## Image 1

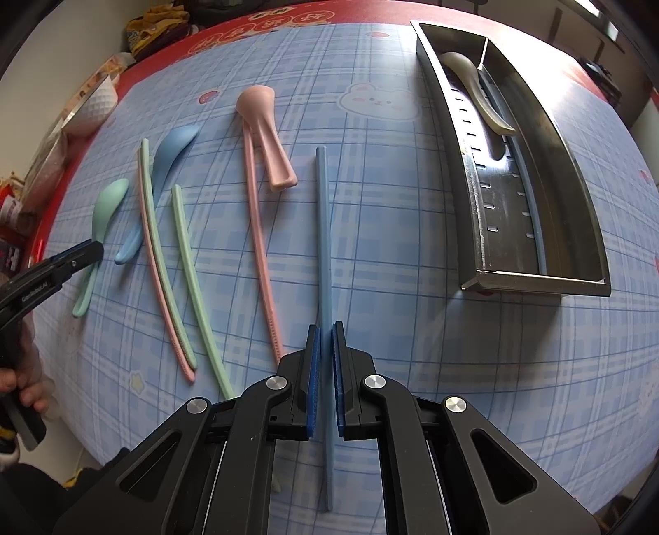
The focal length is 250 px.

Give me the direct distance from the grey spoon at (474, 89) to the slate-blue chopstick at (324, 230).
192 mm
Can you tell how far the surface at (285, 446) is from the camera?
114 mm
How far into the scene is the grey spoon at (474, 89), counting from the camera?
151 mm
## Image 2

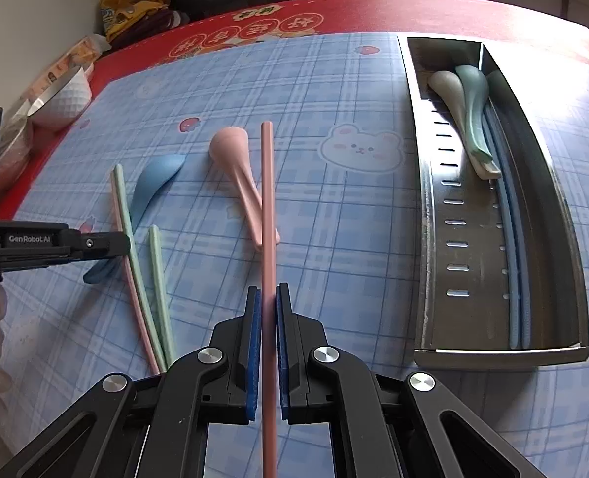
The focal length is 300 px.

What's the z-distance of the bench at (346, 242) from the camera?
190 mm
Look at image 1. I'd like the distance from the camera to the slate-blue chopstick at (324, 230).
142 mm
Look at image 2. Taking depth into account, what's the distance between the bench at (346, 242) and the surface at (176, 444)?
159 mm
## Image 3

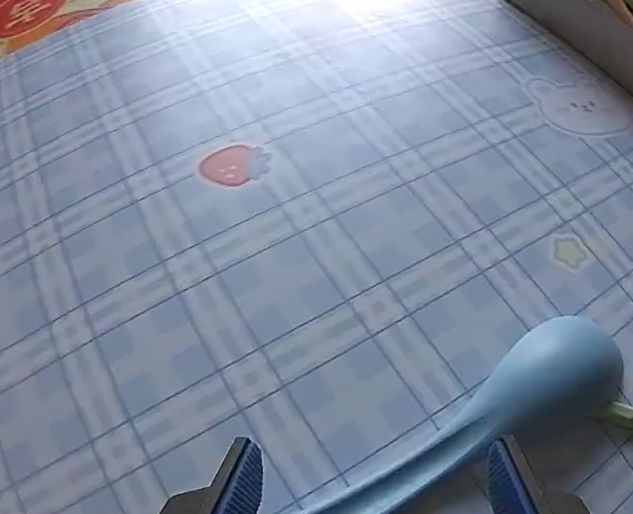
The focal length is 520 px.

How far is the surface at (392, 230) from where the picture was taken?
203 mm
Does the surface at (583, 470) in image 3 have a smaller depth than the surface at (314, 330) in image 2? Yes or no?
no
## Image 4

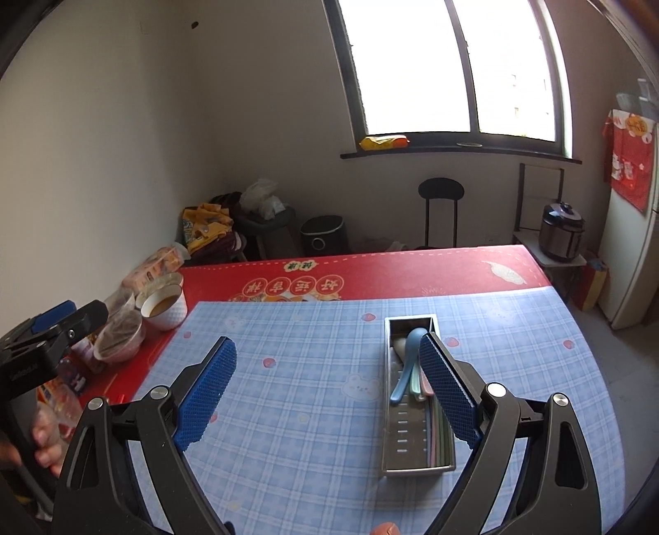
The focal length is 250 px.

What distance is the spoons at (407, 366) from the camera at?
387 mm
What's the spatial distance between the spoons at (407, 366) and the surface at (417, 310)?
157 mm
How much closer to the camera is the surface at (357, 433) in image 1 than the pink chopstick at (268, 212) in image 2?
76 mm
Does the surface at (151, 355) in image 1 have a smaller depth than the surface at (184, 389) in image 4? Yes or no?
no
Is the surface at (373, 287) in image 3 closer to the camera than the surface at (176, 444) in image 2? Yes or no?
no
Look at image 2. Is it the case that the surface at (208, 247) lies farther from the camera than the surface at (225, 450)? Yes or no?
yes
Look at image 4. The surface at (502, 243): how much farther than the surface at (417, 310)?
800 mm
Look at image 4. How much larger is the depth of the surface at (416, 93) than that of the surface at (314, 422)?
727 mm
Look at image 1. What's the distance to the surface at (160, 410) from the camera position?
129 mm
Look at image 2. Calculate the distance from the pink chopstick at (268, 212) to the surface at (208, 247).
89 mm
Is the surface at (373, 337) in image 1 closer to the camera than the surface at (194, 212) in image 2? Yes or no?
yes
